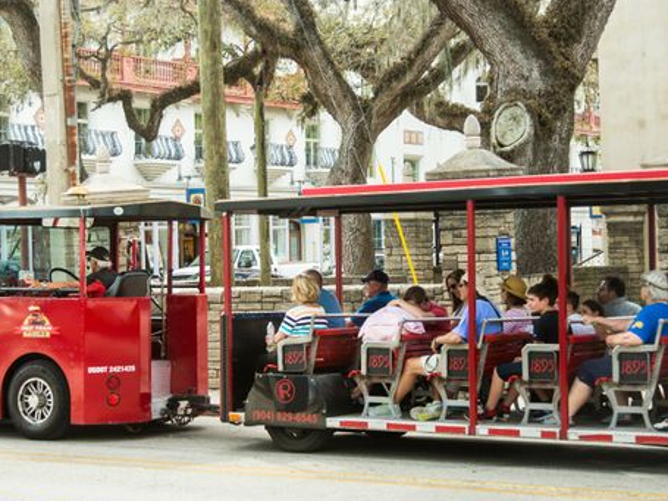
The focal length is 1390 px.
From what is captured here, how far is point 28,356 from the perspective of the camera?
13889 millimetres

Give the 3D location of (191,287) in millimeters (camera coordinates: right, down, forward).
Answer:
(-1689, 435, 16471)

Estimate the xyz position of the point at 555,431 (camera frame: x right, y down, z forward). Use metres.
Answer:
(1.81, 1.48, 11.47)

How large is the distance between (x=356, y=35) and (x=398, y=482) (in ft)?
68.8

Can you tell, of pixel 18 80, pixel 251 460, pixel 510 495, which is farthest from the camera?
pixel 18 80

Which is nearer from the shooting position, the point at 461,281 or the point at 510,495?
the point at 510,495

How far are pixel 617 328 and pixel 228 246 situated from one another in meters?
3.74

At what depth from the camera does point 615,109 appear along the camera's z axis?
29.8 meters

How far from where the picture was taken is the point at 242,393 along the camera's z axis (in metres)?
13.7

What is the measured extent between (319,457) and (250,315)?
1858 millimetres

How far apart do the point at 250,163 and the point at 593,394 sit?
1919 inches

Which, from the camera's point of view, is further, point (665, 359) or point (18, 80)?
point (18, 80)

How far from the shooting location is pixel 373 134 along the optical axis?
91.3 ft

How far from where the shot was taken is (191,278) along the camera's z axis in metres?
18.4

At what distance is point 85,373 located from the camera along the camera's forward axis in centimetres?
1347

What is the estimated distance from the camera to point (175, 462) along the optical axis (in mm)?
12292

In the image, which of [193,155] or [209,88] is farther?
[193,155]

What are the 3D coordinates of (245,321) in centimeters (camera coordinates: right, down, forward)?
(-87, 69, 1371)

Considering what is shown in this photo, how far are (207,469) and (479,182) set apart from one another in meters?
3.36

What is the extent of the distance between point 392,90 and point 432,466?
1652 centimetres

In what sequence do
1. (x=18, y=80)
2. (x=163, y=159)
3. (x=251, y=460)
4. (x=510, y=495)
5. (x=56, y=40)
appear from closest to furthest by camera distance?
(x=510, y=495), (x=251, y=460), (x=56, y=40), (x=18, y=80), (x=163, y=159)

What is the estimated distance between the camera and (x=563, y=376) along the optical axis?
38.1 ft

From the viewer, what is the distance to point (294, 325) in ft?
42.6
